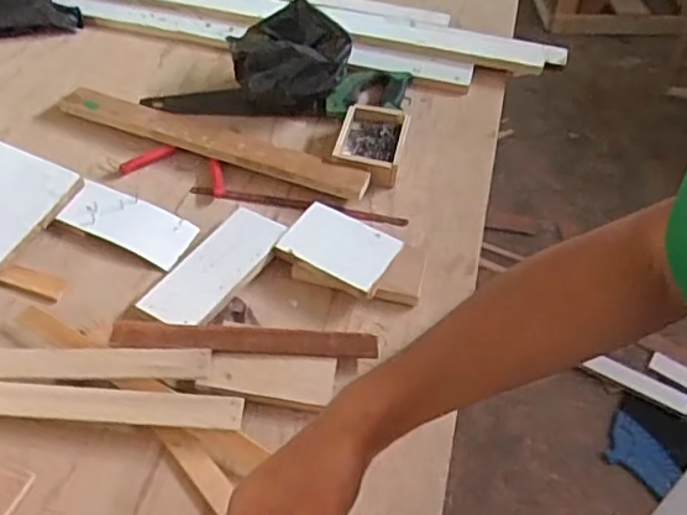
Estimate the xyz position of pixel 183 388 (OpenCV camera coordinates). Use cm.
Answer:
(-17.1, 13.9, 75.0)

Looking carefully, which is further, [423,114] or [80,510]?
[423,114]

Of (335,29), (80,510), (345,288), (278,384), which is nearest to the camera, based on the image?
(80,510)

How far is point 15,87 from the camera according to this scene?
1.109 metres

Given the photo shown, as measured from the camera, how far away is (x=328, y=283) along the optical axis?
2.893 feet

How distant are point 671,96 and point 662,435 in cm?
153.3

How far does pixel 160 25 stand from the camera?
48.65 inches

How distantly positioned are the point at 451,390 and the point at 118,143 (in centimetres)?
73.8

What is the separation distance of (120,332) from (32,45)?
676 millimetres

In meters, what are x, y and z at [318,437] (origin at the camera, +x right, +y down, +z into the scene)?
(-0.017, 0.115, 0.456)

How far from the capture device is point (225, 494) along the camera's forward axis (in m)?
0.701

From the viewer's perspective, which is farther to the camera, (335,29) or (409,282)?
(335,29)

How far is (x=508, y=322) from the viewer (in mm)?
451

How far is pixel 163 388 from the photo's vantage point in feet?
2.444

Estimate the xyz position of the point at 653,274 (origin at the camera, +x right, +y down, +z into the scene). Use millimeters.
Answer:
(196, 10, 450)

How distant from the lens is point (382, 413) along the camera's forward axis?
0.451 metres

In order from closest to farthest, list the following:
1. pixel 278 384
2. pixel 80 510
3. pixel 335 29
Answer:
pixel 80 510
pixel 278 384
pixel 335 29

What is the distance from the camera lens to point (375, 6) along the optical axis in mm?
1289

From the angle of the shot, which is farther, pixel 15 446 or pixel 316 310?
pixel 316 310

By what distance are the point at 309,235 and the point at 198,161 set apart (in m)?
0.233

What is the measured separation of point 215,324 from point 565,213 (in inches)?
62.20

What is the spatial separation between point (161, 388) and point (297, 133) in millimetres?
483

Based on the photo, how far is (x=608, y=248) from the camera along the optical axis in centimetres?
45.7
